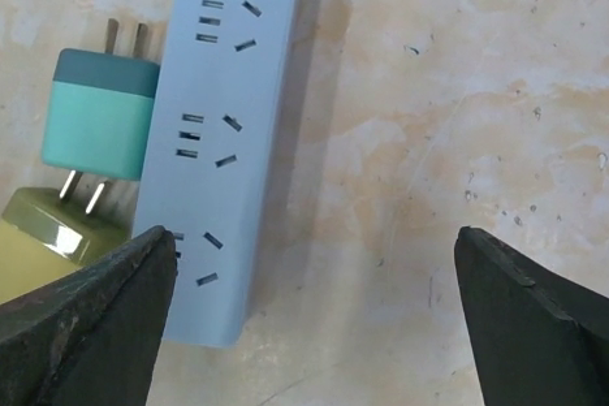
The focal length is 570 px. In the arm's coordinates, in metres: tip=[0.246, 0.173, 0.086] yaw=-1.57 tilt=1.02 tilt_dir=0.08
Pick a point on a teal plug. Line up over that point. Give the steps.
Teal plug: pixel (104, 83)
Going straight down, the gripper lands at: (344, 239)
Offset right in the image: about -0.087 m
Offset up in the image: about 0.056 m
Image right, in the arm's axes = (cos(yaw), sin(yaw)) = (cos(-1.57), sin(-1.57)) = (0.001, -1.000)
Image up, in the arm's axes = (-sin(yaw), cos(yaw)) = (1.000, 0.001)
Move = offset right * image right + offset up * image up = -0.087 * (0.001, -1.000) + 0.056 * (1.000, 0.001) = (0.056, 0.087) m
New position = tip + move = (0.246, 0.173) + (0.056, 0.087) = (0.302, 0.260) m
Distance to move = sqrt(0.056^2 + 0.087^2) = 0.103 m
Lined up before the move (within 0.02 m)? 0.103 >= 0.02, so no
